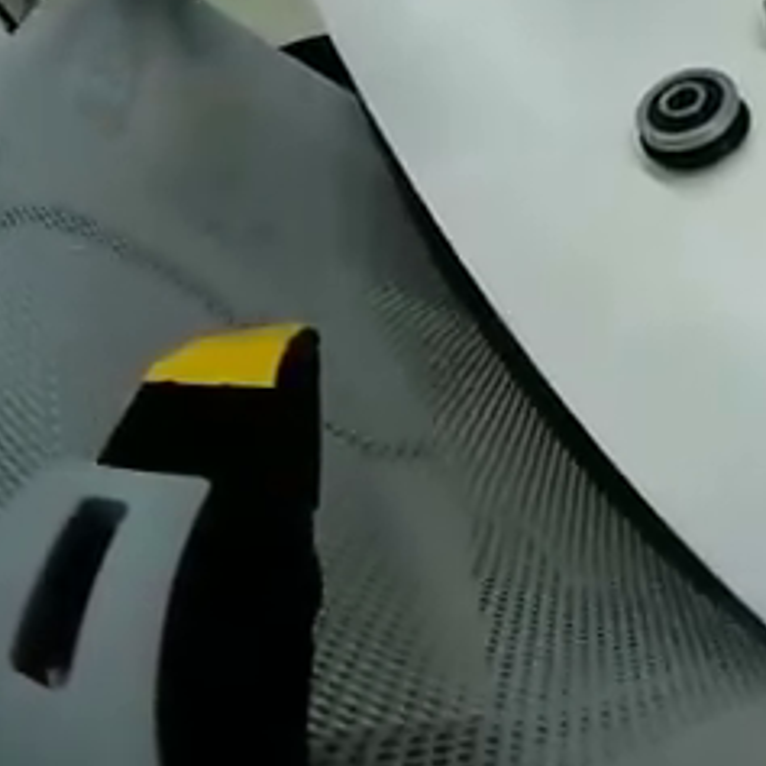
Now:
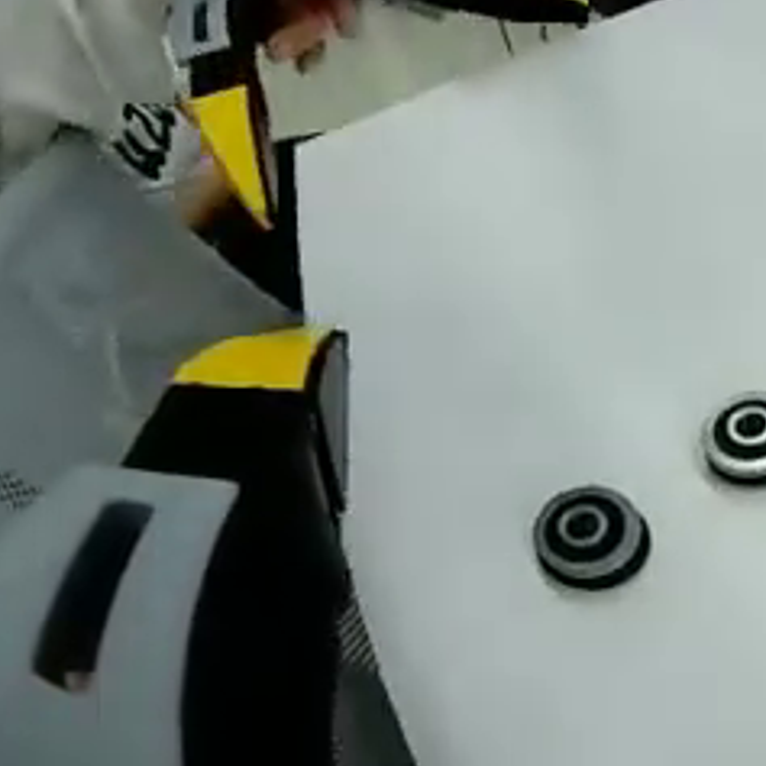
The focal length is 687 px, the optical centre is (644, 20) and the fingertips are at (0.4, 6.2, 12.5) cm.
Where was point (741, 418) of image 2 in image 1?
out of view
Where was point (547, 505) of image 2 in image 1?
[647, 92]
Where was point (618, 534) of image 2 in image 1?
[717, 101]
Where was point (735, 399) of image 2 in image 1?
out of view
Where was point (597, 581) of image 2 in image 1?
[700, 154]
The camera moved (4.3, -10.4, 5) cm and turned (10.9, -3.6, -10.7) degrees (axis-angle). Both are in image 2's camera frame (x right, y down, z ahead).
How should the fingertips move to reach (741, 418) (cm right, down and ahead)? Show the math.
Same point in image 1: out of view, so can't triangulate
Depth ≈ 23.9 cm
Right of the camera ≈ 3.9 cm
Down from the camera ≈ 15.9 cm
Offset = (right, down, depth) - fingertips = (3.9, 15.9, 23.9) - (0.4, 6.2, 12.5) = (3.5, 9.7, 11.4) cm
Would the fingertips close on that exact spot? no
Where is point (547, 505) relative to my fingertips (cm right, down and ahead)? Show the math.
Same point in image 1: (647, 92)
Lens distortion: too large to triangulate
Depth ≈ 21.5 cm
Right of the camera ≈ -3.7 cm
Down from the camera ≈ 18.8 cm
Offset = (right, down, depth) - fingertips = (-3.7, 18.8, 21.5) - (0.4, 6.2, 12.5) = (-4.1, 12.6, 9.0) cm
Would the fingertips close on that exact spot? no
